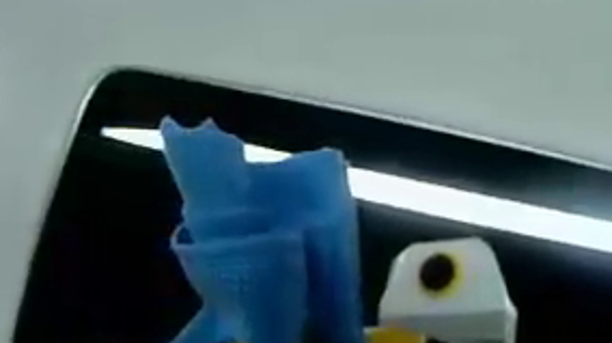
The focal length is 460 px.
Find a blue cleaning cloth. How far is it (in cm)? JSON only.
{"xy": [266, 240], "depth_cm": 9.7}
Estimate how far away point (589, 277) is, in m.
0.103
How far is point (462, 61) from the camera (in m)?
0.139
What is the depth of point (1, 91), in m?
0.230
